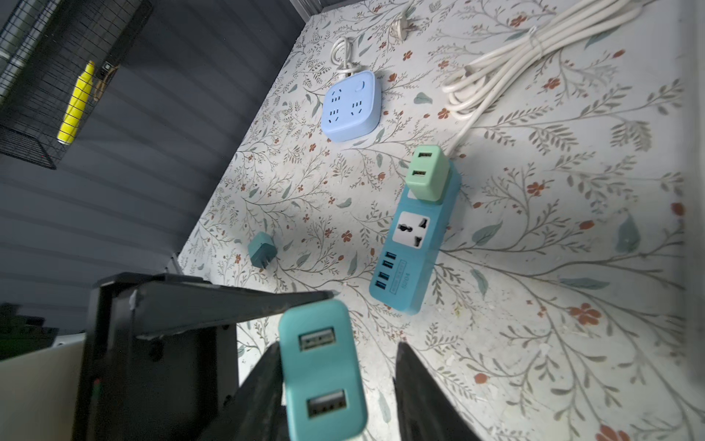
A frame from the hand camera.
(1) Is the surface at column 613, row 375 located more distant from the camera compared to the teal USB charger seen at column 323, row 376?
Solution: Yes.
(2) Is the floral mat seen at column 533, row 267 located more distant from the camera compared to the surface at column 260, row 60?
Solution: No.
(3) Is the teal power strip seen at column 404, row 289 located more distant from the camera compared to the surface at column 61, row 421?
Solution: Yes.
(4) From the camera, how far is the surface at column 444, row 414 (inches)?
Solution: 2.4 inches.
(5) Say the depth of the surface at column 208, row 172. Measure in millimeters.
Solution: 666 millimeters.
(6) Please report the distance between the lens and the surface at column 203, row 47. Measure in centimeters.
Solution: 57.4 centimeters.
